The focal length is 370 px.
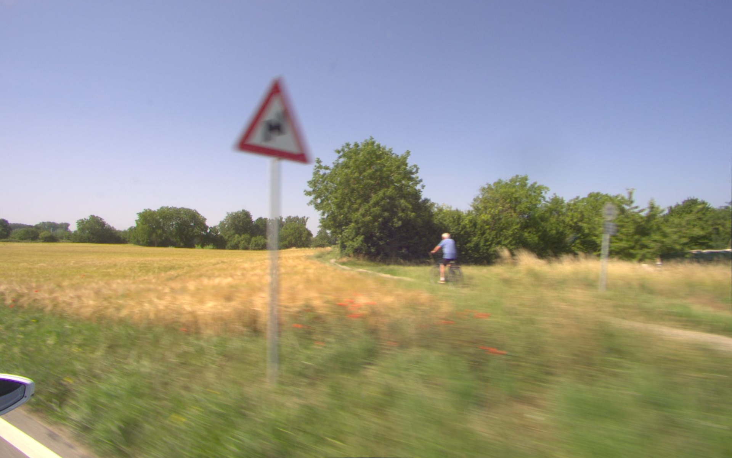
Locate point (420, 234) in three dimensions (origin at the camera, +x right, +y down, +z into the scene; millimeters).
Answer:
(4825, -84, 33650)

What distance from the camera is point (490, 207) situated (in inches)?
1525

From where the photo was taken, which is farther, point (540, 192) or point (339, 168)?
point (540, 192)

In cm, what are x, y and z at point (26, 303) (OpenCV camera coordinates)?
(-750, 144, 826)

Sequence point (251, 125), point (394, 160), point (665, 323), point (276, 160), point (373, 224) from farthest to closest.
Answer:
point (394, 160) → point (373, 224) → point (665, 323) → point (276, 160) → point (251, 125)

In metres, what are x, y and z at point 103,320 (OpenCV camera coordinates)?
(-4.86, 1.49, 6.91)

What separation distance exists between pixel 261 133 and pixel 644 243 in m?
21.3

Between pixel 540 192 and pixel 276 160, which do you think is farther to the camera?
pixel 540 192

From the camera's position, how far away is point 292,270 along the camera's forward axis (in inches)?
525

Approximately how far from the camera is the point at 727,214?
90.2 ft

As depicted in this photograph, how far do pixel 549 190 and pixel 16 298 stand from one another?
4418 cm

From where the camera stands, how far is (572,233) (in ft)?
140

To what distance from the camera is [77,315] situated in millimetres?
6867

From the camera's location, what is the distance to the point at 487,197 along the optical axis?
39.1 meters

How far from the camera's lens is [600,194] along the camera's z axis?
50417 millimetres

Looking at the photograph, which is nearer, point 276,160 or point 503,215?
point 276,160

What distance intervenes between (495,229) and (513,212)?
11.3 feet

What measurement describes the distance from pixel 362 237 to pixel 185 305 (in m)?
24.0

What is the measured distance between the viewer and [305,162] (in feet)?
12.0

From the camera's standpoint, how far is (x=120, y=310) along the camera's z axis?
21.8 feet

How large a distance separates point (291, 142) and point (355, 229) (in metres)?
26.6

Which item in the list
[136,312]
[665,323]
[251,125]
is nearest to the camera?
[251,125]

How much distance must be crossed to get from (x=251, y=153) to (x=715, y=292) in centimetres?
1579
